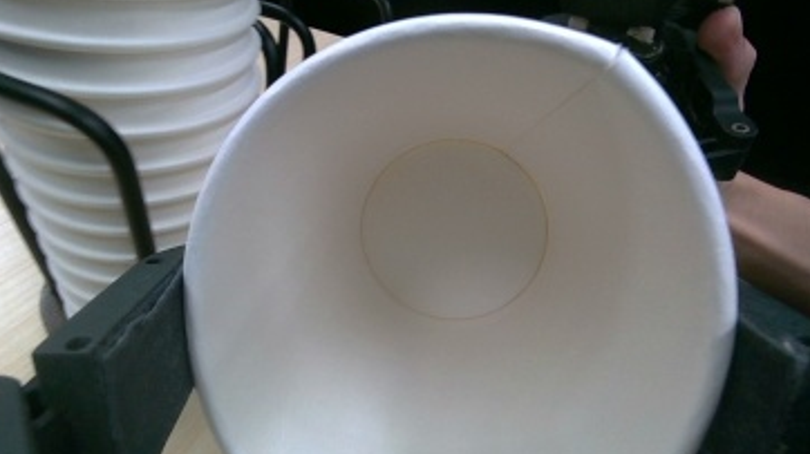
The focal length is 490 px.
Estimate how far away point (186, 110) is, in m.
0.145
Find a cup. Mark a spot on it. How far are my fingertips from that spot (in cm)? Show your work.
Where the fingertips would meet: pixel (408, 267), depth ≈ 11.4 cm
Cup: pixel (453, 258), depth ≈ 10.7 cm
Ahead = object depth - fingertip depth = 10.7 - 11.4 = -0.7 cm
Right of the fingertips ≈ 0.9 cm
Down from the fingertips ≈ -0.2 cm
Distance = √(ahead² + right² + down²) = √((-0.7)² + 0.9² + (-0.2)²) = 1.2 cm
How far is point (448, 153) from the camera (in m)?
0.097
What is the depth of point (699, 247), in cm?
6.0
